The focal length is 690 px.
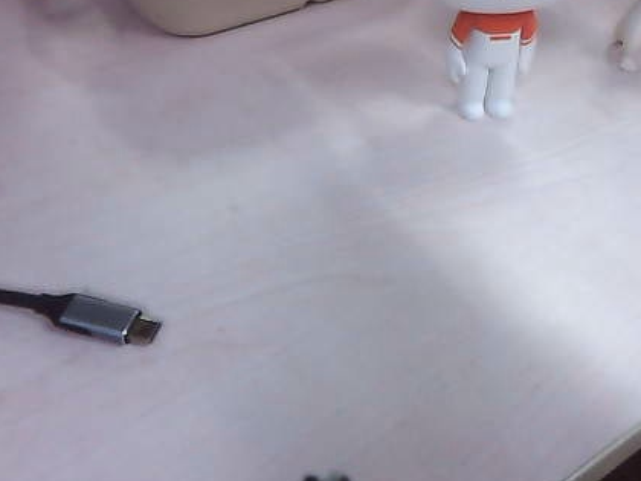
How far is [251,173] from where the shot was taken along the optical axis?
26.7 cm

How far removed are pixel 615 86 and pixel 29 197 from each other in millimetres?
243

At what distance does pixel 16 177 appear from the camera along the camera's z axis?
0.888 ft

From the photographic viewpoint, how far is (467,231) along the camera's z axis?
0.791 ft

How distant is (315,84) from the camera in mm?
304

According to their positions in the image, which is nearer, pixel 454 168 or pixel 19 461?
pixel 19 461

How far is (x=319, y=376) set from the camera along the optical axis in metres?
0.206

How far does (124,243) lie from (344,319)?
0.082 m

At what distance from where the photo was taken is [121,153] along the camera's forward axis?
0.278 meters

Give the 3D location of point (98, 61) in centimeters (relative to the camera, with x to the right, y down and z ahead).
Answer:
(-9.8, -8.0, 32.2)

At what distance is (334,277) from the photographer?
9.06 inches

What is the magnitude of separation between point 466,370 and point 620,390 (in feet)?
0.148

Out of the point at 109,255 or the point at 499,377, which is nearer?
the point at 499,377

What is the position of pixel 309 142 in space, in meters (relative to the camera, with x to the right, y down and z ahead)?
(-0.005, -0.039, 0.278)

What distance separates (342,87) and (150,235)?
0.109 metres

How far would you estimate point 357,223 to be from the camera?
246 mm

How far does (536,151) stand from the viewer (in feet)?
0.881

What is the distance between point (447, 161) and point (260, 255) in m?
0.084

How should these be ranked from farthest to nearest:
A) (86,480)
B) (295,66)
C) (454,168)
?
(295,66)
(454,168)
(86,480)

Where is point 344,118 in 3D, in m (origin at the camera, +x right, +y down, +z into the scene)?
(0.010, -0.051, 0.288)

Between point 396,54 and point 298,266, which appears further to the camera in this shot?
point 396,54

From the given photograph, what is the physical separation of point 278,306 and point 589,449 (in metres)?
0.102

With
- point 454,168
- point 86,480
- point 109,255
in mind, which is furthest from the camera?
point 454,168
